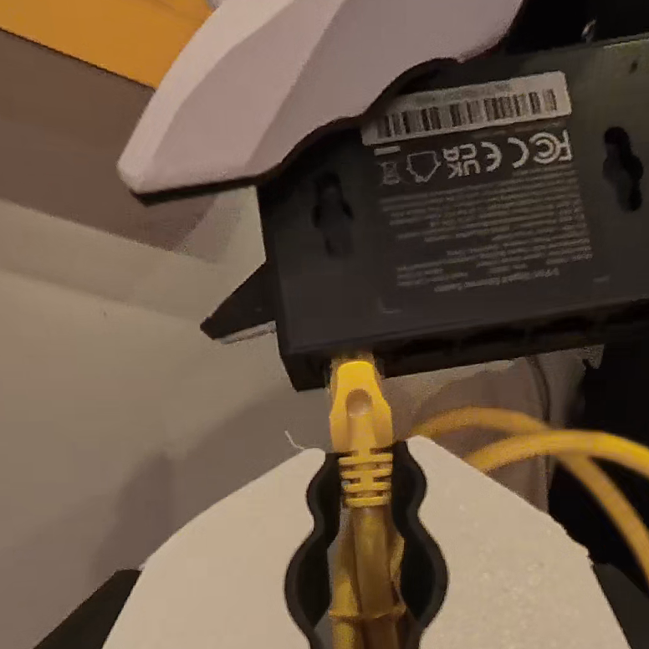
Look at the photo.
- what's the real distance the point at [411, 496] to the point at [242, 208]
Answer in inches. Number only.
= 11
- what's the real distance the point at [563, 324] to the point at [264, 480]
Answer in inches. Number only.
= 3
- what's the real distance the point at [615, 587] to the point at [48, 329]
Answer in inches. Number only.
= 11
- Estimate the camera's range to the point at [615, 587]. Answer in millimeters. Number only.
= 82
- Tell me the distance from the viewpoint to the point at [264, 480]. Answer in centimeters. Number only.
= 11
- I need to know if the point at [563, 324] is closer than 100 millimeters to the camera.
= nope
